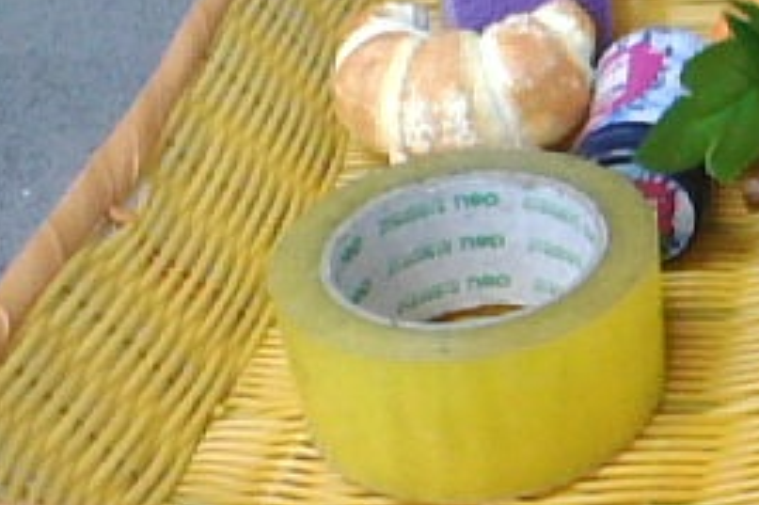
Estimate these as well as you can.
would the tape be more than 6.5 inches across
nope
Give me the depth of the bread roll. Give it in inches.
19 inches
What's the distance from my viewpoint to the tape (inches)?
18 inches
